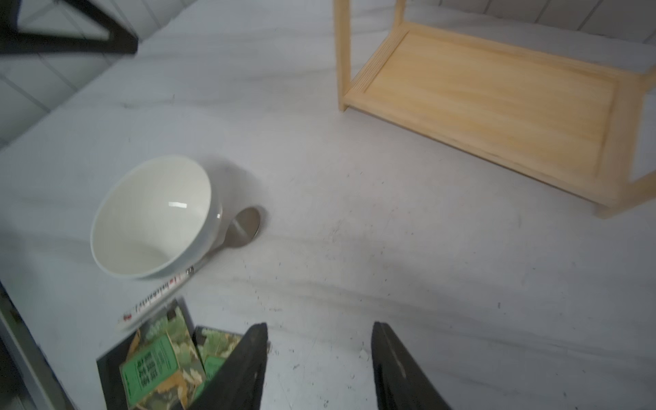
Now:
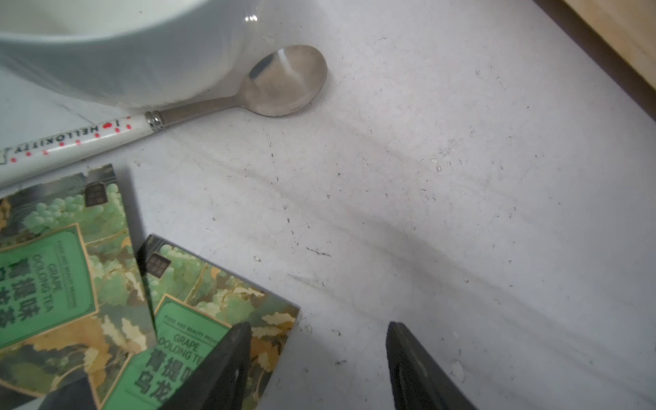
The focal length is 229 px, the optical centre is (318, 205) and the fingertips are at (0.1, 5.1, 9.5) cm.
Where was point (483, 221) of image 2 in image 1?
[364, 261]
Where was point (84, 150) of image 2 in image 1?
[164, 296]
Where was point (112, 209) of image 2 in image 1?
[178, 319]
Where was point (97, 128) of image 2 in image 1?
[167, 284]
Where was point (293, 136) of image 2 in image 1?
[254, 252]
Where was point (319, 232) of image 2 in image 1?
[274, 299]
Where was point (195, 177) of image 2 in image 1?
[212, 290]
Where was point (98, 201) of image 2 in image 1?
[172, 316]
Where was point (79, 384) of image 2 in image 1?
[177, 406]
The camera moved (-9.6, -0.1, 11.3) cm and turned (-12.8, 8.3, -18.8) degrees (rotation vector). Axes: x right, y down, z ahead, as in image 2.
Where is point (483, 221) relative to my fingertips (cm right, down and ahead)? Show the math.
In image 1: (364, 261)
Lens distortion: small
Without the rotation = (364, 261) rotated by (12.8, -8.3, 18.8) degrees = (318, 215)
Disparity in x = 318 - 483 = -165 px
Pixels from centre = 318 - 318 = 0 px
Depth = (focal length * move right - pixels from centre * move ahead) / disparity = (229 * (-9.6) - 0 * 11.3) / (-165) = (-2198.4 - 0) / (-165) = -2198.4 / (-165) = 13.3 cm
Right of the camera = (x - centre x) * depth / focal length = (483 - 318) * 13.3 / 229 = 9.6 cm
Down from the camera = (y - centre y) * depth / focal length = (221 - 205) * 13.3 / 229 = 0.9 cm
Offset = (right, down, depth) - fingertips = (9.6, 0.9, 13.3) - (0.1, 5.1, 9.5) = (9.5, -4.2, 3.8) cm
Would closing now pinch that exact spot? no
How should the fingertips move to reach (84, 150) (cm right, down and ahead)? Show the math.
In image 1: (164, 296)
Lens distortion: small, but non-square pixels can throw off triangulation
Depth: about 10.7 cm
Right of the camera: about -11.0 cm
Down from the camera: about -2.4 cm
Offset = (right, down, depth) - fingertips = (-11.0, -2.4, 10.7) - (0.1, 5.1, 9.5) = (-11.1, -7.5, 1.2) cm
Would closing now pinch that exact spot? no
